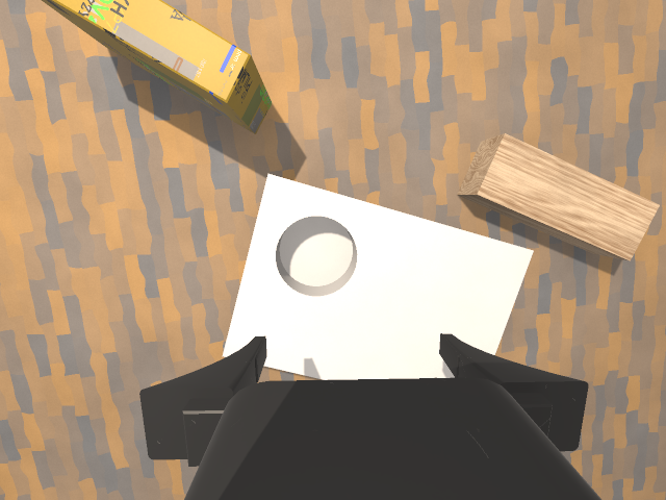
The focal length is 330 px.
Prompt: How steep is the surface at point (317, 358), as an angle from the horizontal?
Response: About 0 degrees.

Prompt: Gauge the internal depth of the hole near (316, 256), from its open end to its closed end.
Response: About 2.2 centimeters.

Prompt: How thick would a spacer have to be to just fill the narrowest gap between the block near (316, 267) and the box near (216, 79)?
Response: About 2.9 centimeters.

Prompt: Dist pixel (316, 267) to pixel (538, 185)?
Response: About 14.4 centimeters.

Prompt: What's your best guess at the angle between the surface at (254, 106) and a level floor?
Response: About 90 degrees.

